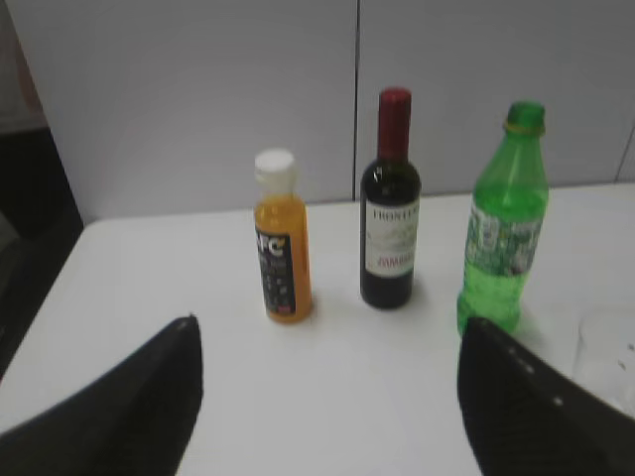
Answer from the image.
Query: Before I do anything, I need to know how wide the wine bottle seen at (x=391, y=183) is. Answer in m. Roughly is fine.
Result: The wine bottle seen at (x=391, y=183): about 0.06 meters.
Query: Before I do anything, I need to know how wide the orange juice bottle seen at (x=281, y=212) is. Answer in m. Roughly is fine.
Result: The orange juice bottle seen at (x=281, y=212): about 0.05 meters.
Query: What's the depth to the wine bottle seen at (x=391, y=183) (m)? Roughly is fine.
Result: 0.47 meters, roughly.
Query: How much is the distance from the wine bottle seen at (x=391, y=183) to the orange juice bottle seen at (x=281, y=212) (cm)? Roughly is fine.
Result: The distance is about 11 centimeters.
